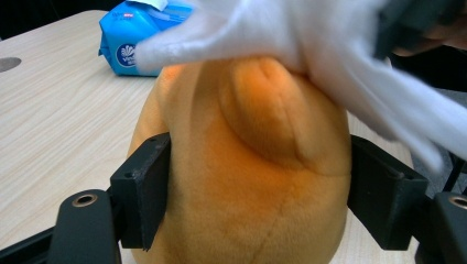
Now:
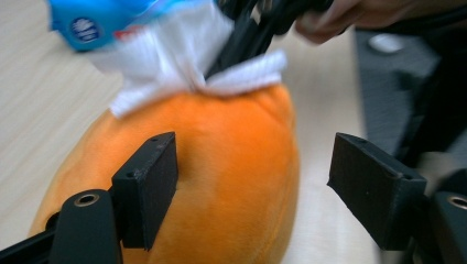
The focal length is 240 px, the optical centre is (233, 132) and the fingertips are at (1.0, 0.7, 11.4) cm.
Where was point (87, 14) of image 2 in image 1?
[132, 41]
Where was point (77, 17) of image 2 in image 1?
[124, 43]
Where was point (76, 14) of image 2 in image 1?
[123, 41]
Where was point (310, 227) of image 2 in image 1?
out of view
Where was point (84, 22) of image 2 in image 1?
[129, 48]
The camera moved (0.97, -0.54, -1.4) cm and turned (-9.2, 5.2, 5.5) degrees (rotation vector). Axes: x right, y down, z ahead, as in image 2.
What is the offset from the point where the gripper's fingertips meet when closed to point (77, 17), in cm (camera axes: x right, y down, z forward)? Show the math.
In image 1: (124, 43)
Lens distortion: small, but the point shifts too little to triangulate reliably
Depth by eye ~ 26.0 cm
Right of the camera ~ -17.1 cm
Down from the camera ~ -12.7 cm
Offset = (right, down, depth) - fingertips = (-17.1, -12.7, 26.0) - (1.0, 0.7, 11.4) = (-18.1, -13.4, 14.6) cm
Between the fingers? no
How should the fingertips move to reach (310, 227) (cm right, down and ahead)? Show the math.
In image 1: out of view, so can't triangulate
Depth by eye ~ 17.3 cm
Right of the camera = (x - centre x) * depth / focal length = (310 - 233) * 17.3 / 240 = 5.6 cm
Down from the camera = (y - centre y) * depth / focal length = (227 - 132) * 17.3 / 240 = 6.8 cm
Offset = (right, down, depth) - fingertips = (5.6, 6.8, 17.3) - (1.0, 0.7, 11.4) = (4.6, 6.1, 5.9) cm
Between the fingers? no
